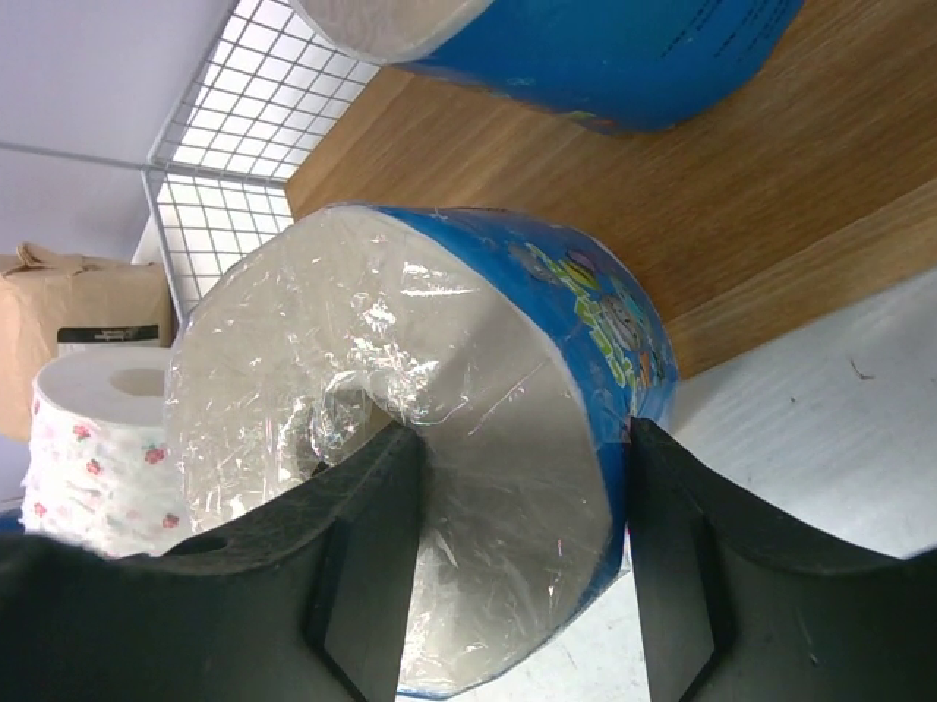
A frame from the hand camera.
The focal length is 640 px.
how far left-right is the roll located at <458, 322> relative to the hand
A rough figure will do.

1 centimetre left

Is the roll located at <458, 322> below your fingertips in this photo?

no

